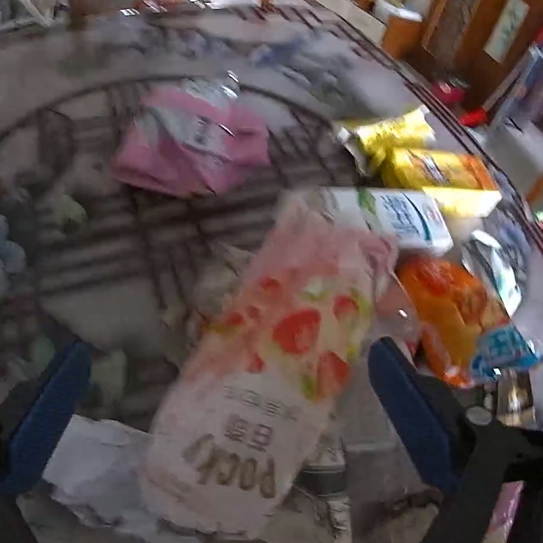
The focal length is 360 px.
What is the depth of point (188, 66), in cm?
41.3
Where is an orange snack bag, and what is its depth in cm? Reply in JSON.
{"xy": [452, 314], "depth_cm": 21.2}
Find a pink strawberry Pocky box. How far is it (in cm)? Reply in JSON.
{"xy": [263, 379], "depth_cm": 13.4}
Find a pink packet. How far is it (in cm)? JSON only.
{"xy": [198, 140], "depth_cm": 24.6}
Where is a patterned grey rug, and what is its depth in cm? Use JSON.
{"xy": [127, 249], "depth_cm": 25.9}
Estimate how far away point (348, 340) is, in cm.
14.5
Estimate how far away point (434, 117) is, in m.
0.44
